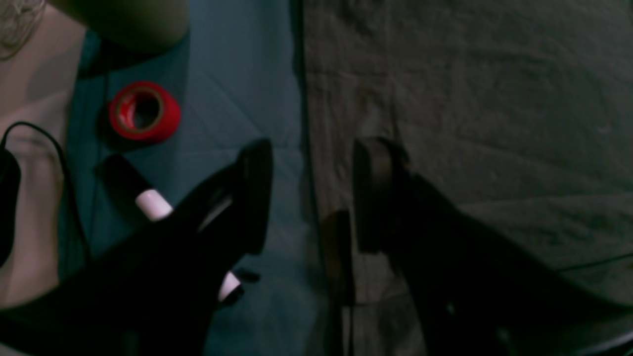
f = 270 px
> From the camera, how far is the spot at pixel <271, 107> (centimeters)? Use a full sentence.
The distance from the camera to the spot at pixel <271, 107> is 21.9 cm.
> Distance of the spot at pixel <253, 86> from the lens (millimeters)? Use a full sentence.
The spot at pixel <253, 86> lies at roughly 224 mm from the camera.
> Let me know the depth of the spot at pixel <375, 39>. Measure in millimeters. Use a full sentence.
The distance from the camera to the spot at pixel <375, 39> is 224 mm.
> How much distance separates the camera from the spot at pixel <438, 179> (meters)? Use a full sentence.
The range from the camera to the spot at pixel <438, 179> is 0.201 m.
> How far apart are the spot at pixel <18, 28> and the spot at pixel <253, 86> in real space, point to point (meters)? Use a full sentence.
Between the spot at pixel <18, 28> and the spot at pixel <253, 86>, the distance is 0.251 m.
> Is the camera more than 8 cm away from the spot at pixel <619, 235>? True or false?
true
